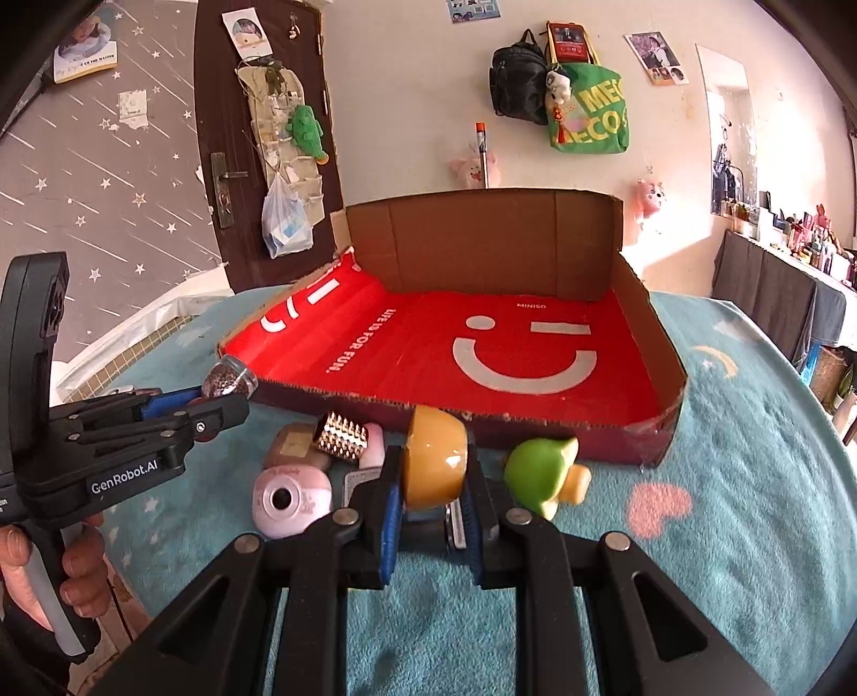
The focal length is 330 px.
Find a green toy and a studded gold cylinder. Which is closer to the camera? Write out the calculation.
Green toy: at (305, 129), depth ≈ 92.2 cm
Studded gold cylinder: at (337, 436), depth ≈ 19.5 cm
Depths: 19.5 < 92.2
Closer to the camera: studded gold cylinder
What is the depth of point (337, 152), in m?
1.284
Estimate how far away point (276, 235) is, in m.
0.963
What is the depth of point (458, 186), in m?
1.260
